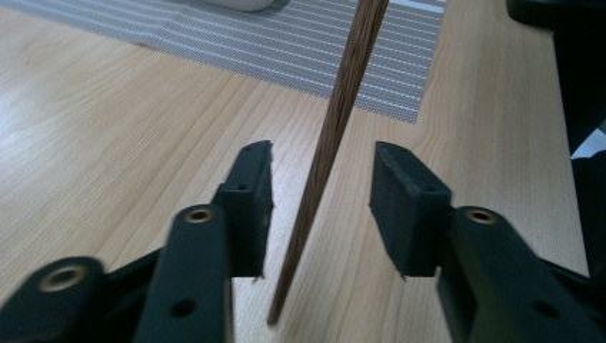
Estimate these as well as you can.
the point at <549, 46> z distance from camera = 257 mm.
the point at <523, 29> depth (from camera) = 271 mm.
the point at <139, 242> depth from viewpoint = 158 mm.
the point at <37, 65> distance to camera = 233 mm.
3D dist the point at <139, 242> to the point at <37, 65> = 182 mm.
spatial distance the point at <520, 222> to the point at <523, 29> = 200 mm.
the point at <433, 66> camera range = 241 mm.
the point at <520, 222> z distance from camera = 168 mm.
